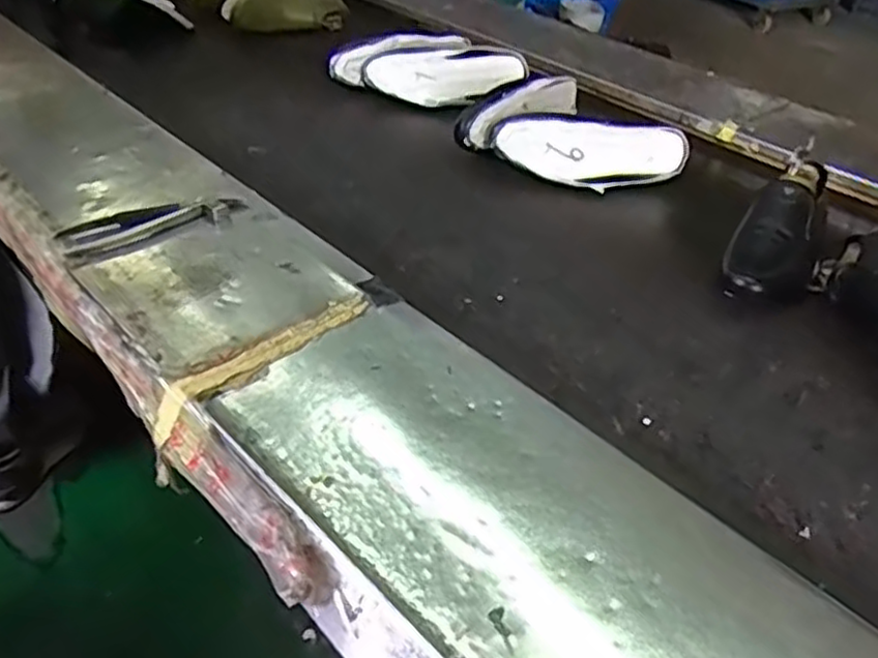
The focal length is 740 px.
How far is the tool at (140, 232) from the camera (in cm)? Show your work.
Edges: (60, 250), (243, 201)
Actual size across the line of sight ≈ 20.4 cm
Size in the image = √((243 − 60)² + (250 − 201)²) = 189 px
Distance = focal length × actual size / size in the image = 740 × 20.4 / 189 = 79.9 cm
